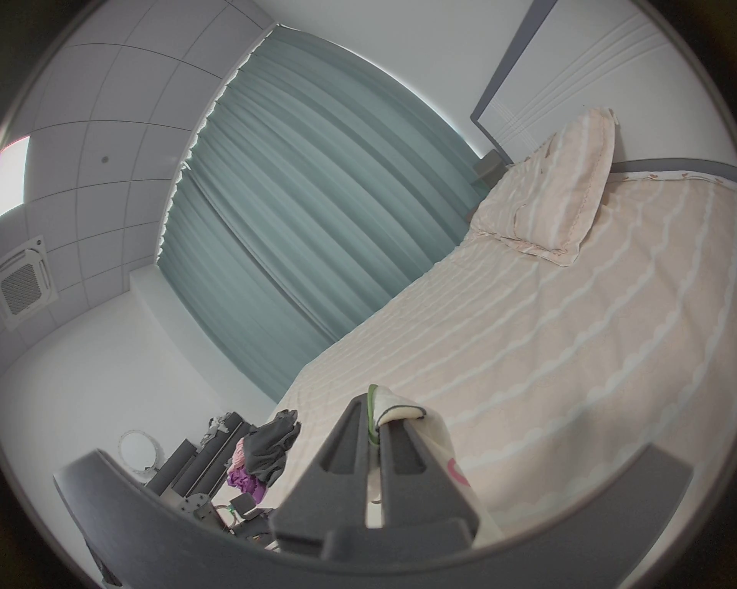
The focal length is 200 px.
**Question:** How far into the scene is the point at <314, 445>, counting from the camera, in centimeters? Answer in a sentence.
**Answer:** In this image, the depth of the point at <314, 445> is roughly 47.8 cm.

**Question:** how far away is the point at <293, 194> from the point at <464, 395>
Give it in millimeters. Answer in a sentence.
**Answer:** A string stretched from the point at <464, 395> to the point at <293, 194> would measure 1578 mm.

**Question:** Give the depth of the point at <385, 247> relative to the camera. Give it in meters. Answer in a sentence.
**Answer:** Along the camera's viewing axis, the point at <385, 247> is 1.361 m out.

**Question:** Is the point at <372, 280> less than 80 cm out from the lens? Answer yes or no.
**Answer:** no

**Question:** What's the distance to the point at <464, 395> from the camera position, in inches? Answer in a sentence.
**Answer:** The point at <464, 395> is at a depth of 11.2 in.

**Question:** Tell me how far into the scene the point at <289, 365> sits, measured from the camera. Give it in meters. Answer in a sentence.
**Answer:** From where the picture was taken, the point at <289, 365> is about 2.032 m away.

